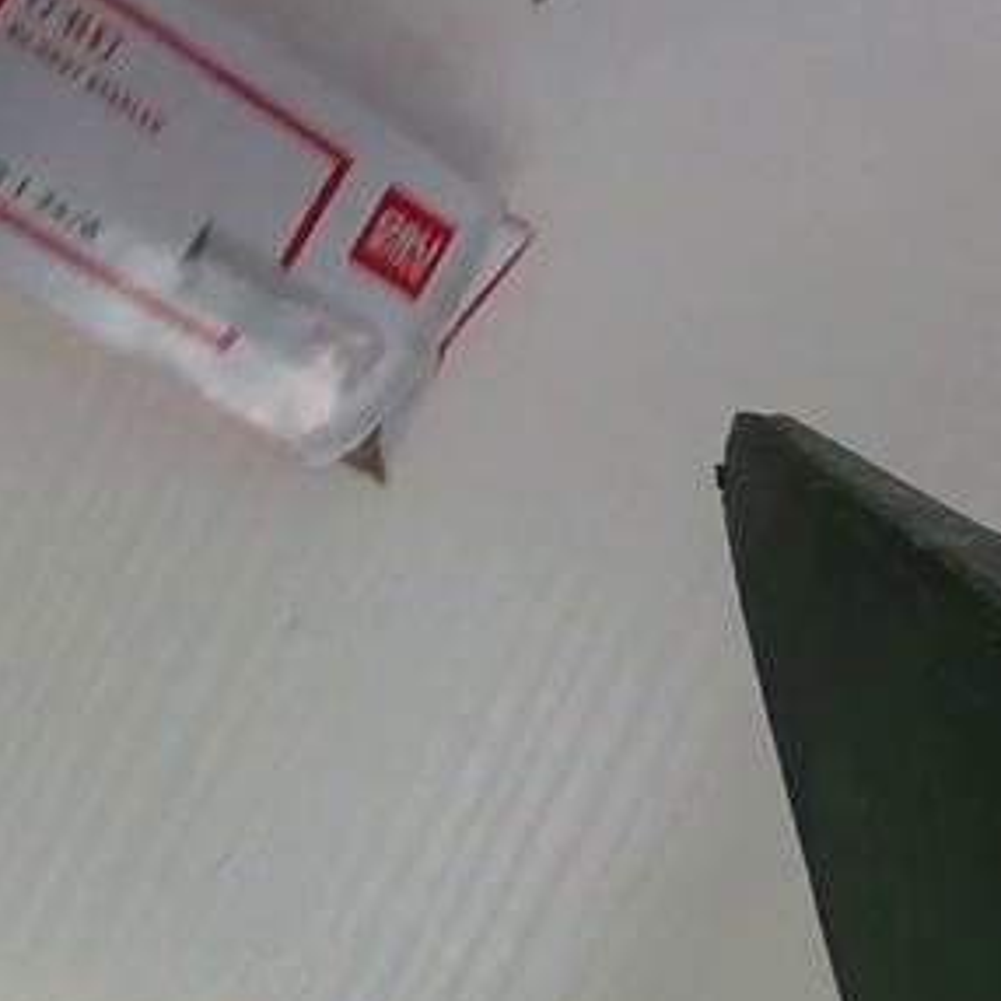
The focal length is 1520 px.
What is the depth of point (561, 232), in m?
0.195
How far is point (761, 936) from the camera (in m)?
0.227
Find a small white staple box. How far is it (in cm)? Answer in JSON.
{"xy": [166, 162], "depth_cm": 15.9}
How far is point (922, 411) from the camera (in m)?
0.220
